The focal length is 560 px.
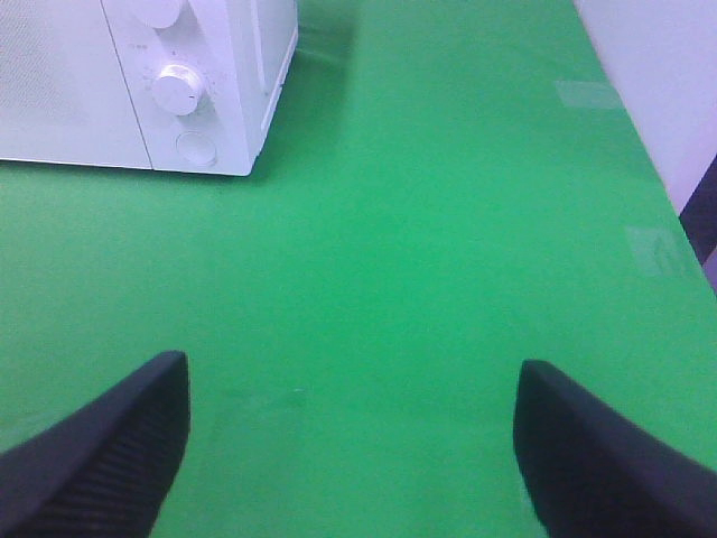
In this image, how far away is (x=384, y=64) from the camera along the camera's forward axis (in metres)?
0.684

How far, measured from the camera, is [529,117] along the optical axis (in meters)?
0.614

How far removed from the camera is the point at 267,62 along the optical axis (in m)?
0.538

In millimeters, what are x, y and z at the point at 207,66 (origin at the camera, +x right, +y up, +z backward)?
(-118, 142, -440)

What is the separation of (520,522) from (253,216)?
1.039 feet

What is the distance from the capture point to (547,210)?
51.5 cm

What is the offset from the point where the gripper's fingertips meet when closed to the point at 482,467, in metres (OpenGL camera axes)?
(0.077, -0.107, -0.234)

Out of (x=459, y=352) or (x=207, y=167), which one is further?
(x=207, y=167)

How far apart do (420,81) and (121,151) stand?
34.2cm

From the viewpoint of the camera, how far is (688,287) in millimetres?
456

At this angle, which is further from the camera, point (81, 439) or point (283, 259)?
point (283, 259)

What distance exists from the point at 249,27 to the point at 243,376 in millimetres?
284

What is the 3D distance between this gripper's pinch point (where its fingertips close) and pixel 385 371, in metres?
0.284

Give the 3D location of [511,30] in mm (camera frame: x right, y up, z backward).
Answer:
(201, 287, -747)

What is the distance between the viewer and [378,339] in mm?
417

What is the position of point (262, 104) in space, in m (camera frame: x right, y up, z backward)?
(-0.092, 0.136, -0.535)

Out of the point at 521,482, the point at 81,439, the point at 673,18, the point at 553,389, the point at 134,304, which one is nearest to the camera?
the point at 81,439

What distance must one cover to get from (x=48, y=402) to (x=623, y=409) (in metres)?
0.386

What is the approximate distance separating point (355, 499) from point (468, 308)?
0.551ft

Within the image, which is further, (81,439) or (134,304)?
(134,304)

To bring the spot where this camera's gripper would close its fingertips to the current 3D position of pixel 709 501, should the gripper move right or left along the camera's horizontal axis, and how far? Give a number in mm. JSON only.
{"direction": "right", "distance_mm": 45}

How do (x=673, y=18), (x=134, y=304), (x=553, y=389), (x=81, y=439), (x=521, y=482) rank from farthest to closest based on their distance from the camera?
(x=673, y=18), (x=134, y=304), (x=521, y=482), (x=553, y=389), (x=81, y=439)

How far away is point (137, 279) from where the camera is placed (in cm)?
45.1

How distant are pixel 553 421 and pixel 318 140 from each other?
1.648ft

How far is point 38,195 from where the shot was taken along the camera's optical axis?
1.692 ft

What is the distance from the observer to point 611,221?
0.507m

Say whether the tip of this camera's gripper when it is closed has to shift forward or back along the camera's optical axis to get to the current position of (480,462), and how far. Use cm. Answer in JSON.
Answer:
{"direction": "forward", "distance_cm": 23.6}
